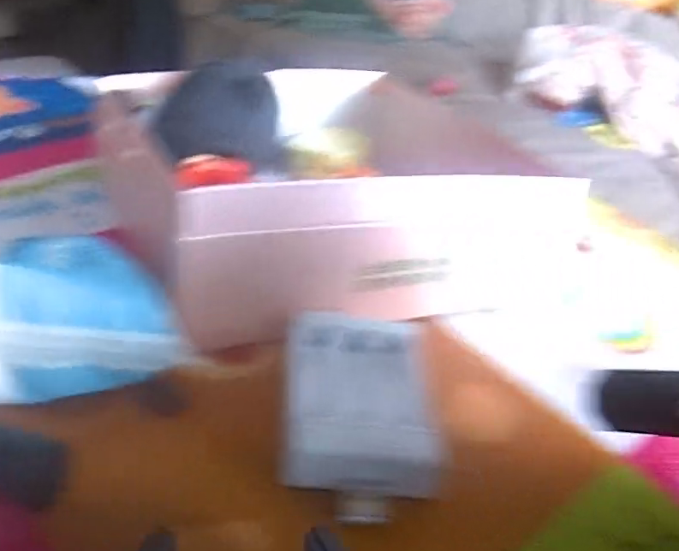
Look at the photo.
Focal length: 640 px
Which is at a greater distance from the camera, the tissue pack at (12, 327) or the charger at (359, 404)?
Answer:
the charger
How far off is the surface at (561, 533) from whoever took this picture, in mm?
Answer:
192 millimetres
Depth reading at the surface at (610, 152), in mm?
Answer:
961 millimetres
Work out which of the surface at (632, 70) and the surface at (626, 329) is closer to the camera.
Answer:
the surface at (626, 329)
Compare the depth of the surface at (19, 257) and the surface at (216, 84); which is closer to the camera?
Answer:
the surface at (19, 257)
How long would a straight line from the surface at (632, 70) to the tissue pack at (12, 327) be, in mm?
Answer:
1188 millimetres
